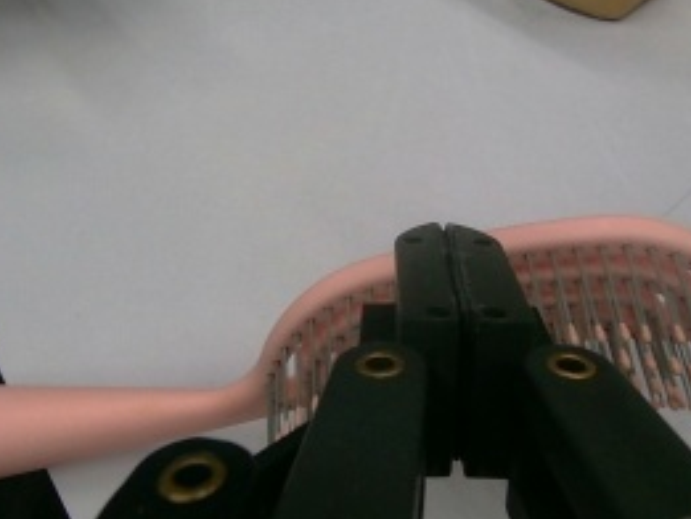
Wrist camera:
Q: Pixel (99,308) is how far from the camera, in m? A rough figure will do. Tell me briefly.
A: Approximately 0.21 m.
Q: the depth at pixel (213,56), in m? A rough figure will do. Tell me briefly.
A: Around 0.29 m.
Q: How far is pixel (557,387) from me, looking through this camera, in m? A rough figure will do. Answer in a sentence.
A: Its depth is about 0.07 m.
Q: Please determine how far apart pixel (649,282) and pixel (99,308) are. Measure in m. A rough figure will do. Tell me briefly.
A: About 0.18 m.
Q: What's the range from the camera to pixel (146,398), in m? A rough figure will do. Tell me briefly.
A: Roughly 0.17 m from the viewpoint.
